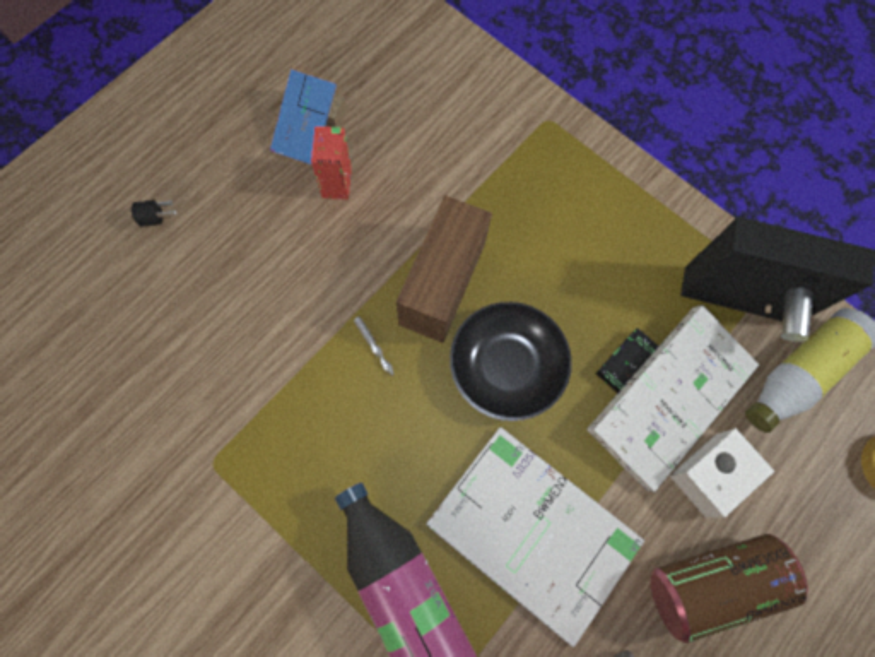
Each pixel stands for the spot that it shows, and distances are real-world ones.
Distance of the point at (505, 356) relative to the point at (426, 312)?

0.115 metres

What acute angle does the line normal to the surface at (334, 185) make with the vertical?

90 deg

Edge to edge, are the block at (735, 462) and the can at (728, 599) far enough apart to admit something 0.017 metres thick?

yes

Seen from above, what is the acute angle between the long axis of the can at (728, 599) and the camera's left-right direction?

16 deg

